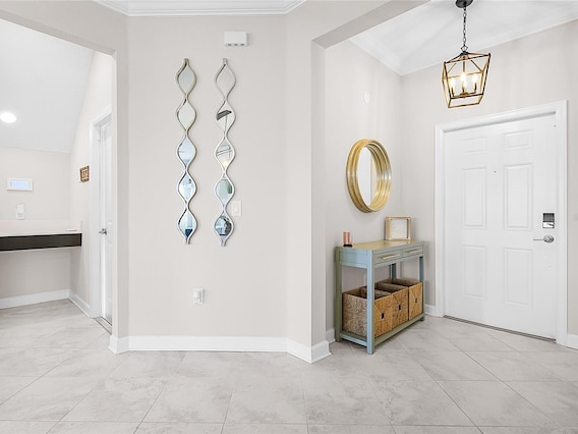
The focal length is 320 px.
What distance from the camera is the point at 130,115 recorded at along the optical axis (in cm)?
254

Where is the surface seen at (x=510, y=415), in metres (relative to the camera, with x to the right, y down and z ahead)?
(1.23, 1.10, 1.79)

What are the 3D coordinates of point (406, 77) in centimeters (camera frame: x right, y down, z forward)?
(136, -161, 370)

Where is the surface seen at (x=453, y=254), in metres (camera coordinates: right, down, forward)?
(1.76, 0.40, 3.44)

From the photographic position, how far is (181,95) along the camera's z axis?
2540mm

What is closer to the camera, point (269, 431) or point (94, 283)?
point (269, 431)

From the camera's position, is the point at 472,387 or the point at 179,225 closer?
the point at 472,387

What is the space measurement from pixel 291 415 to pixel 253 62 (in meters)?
2.47

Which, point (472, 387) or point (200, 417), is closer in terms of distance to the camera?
point (200, 417)

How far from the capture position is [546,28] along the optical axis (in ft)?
9.16

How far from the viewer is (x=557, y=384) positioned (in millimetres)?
2104

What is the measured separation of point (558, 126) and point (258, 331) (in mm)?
3052

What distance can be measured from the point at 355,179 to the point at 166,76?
6.18 ft

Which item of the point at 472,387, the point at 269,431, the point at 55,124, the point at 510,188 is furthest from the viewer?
the point at 55,124

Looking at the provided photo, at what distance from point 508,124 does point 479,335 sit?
78.7 inches

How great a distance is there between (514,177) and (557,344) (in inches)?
58.9

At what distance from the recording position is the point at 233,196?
101 inches

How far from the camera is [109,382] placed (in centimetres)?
207

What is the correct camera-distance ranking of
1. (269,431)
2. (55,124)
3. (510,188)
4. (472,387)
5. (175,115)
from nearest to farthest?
(269,431) < (472,387) < (175,115) < (510,188) < (55,124)

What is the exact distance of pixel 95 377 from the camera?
2.14m

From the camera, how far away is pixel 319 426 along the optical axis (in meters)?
1.67

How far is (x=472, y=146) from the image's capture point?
3.29 meters

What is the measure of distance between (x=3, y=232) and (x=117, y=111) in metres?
2.41
